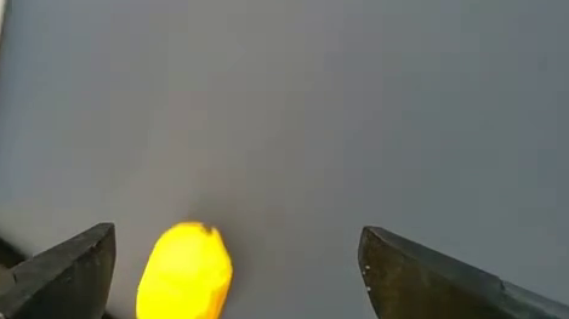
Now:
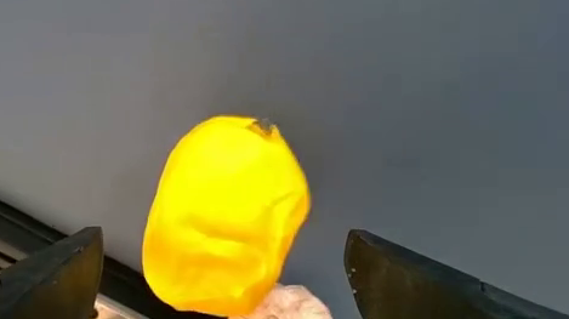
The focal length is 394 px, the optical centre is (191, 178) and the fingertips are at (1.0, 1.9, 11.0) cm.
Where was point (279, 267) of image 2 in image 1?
[216, 314]
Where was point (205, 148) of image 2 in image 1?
[173, 239]
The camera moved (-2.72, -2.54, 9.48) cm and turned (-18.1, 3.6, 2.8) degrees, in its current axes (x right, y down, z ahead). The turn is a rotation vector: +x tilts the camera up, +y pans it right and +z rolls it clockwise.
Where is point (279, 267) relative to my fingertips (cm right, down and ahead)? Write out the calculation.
Match in image 1: (216, 314)
Lens distortion: small
Corrected for the turn = (216, 314) rotated by (18.1, -3.6, -2.8) degrees = (194, 184)
Shift in x = 194 - 279 = -85 px
Pixels from centre = 194 - 191 = 3 px
Depth = (focal length * move right - pixels from centre * move ahead) / shift = (394 * (-2.72) - 3 * 9.48) / (-85) = (-1071.68 - 28.44) / (-85) = -1100.12 / (-85) = 12.9 cm
Right of the camera = (x - centre x) * depth / focal length = (279 - 191) * 12.9 / 394 = 2.9 cm
Down from the camera = (y - centre y) * depth / focal length = (267 - 178) * 12.9 / 394 = 2.9 cm
Offset = (right, down, depth) - fingertips = (2.9, 2.9, 12.9) - (1.0, 1.9, 11.0) = (1.9, 1.0, 1.9) cm
Between the fingers? maybe
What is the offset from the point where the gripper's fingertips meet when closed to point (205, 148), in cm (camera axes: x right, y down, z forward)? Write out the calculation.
Match in image 1: (173, 239)
Lens distortion: small
Corrected for the turn = (173, 239) rotated by (18.1, -3.6, -2.8) degrees = (148, 115)
Shift in x = 148 - 205 = -57 px
Pixels from centre = 148 - 191 = -43 px
Depth = (focal length * move right - pixels from centre * move ahead) / shift = (394 * (-2.72) - (-43) * 9.48) / (-57) = (-1071.68 - (-407.64)) / (-57) = -664.04 / (-57) = 11.6 cm
Right of the camera = (x - centre x) * depth / focal length = (205 - 191) * 11.6 / 394 = 0.4 cm
Down from the camera = (y - centre y) * depth / focal length = (148 - 178) * 11.6 / 394 = -0.9 cm
Offset = (right, down, depth) - fingertips = (0.4, -0.9, 11.6) - (1.0, 1.9, 11.0) = (-0.6, -2.8, 0.6) cm
Between the fingers? no
